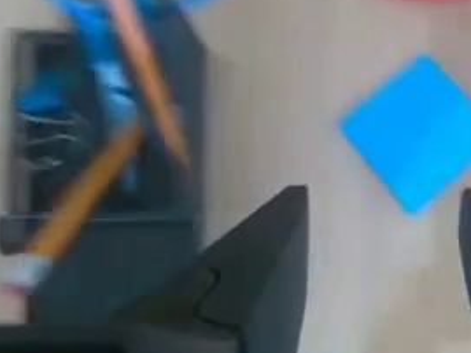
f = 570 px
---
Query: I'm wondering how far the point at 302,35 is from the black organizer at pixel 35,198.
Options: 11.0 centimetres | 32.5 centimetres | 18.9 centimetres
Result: 18.9 centimetres
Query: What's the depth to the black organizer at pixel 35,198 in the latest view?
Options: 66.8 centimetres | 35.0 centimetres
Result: 35.0 centimetres
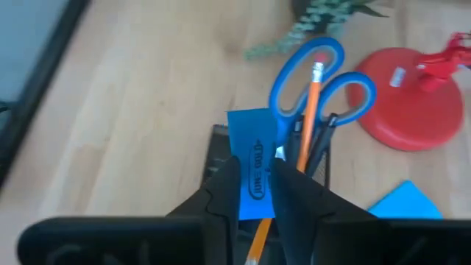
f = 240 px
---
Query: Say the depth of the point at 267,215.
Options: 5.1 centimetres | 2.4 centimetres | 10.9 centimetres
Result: 10.9 centimetres
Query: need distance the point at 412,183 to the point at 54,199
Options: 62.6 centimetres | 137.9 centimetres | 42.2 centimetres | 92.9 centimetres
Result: 42.2 centimetres
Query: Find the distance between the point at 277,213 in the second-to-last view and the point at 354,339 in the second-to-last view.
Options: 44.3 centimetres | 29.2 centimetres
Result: 29.2 centimetres
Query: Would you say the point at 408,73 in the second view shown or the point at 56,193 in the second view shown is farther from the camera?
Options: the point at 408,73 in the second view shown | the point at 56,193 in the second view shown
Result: the point at 408,73 in the second view shown
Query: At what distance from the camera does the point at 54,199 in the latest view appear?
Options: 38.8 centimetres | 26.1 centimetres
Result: 26.1 centimetres
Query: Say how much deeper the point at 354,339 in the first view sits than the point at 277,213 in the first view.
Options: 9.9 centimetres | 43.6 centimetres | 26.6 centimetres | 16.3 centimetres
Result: 26.6 centimetres
